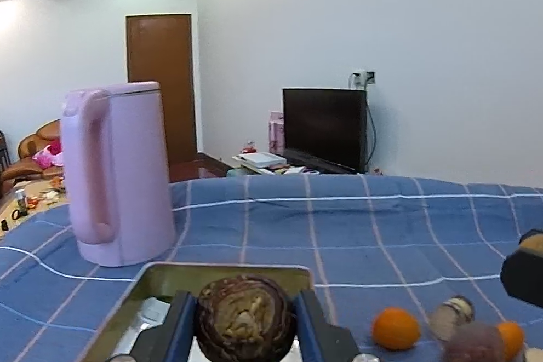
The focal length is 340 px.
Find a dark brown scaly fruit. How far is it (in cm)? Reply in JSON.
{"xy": [245, 326], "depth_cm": 10.5}
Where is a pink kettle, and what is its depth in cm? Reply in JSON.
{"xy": [113, 174], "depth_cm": 35.1}
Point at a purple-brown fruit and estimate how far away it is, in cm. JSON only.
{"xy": [473, 347], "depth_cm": 17.7}
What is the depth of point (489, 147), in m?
1.093
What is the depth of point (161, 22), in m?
3.803
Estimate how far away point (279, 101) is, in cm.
257.9
